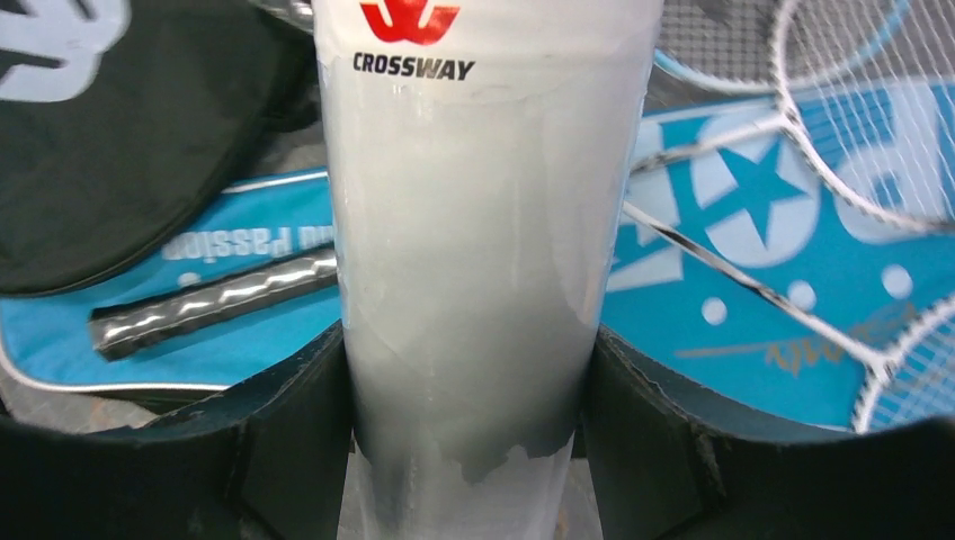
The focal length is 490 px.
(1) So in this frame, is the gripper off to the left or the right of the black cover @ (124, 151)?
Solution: Right.
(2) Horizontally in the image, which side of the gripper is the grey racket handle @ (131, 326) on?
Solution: Left.
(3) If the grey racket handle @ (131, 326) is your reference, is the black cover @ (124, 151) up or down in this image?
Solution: Up.
